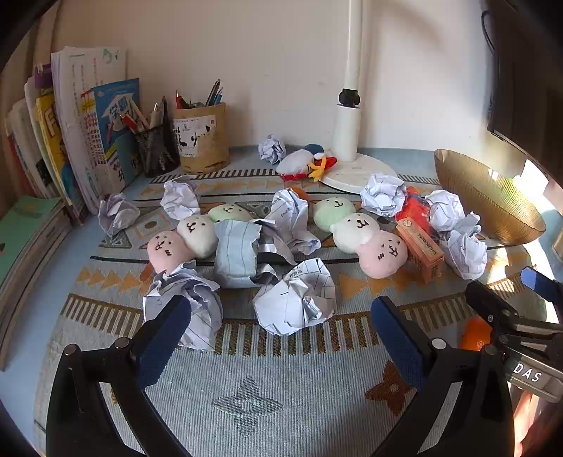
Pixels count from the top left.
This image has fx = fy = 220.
### which one is more distant pixel (x=327, y=401) or pixel (x=281, y=205)
Tell me briefly.
Pixel (x=281, y=205) is the more distant one.

### which one is more distant pixel (x=142, y=278) or the crumpled paper ball @ (x=293, y=302)
Tell me briefly.
Pixel (x=142, y=278) is the more distant one.

### which one is more distant pixel (x=325, y=166) or pixel (x=309, y=354)
Tell me briefly.
Pixel (x=325, y=166) is the more distant one.

### What depth does the camera see pixel (x=253, y=320) at? Tell me briefly.
It's 156 mm away.

